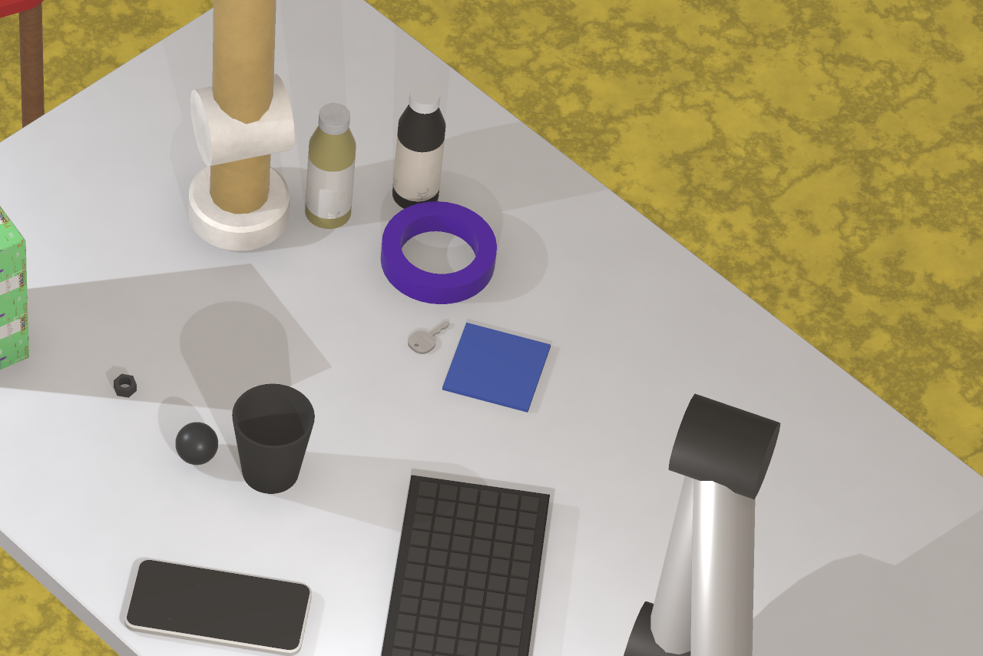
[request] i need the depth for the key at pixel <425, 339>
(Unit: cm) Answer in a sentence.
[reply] The camera is separated from the key at pixel <425, 339> by 347 cm.
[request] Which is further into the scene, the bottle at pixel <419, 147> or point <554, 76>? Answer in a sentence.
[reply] Of the two, the bottle at pixel <419, 147> and point <554, 76>, the farther is point <554, 76>.
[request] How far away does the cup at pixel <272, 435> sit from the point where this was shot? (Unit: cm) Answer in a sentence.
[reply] The distance from the camera to the cup at pixel <272, 435> is 336 cm.
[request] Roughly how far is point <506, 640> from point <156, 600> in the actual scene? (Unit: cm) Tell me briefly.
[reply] Straight-line distance, point <506, 640> to point <156, 600>: 32 cm.
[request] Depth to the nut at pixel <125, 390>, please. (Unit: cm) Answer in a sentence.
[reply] The nut at pixel <125, 390> has a depth from the camera of 339 cm.
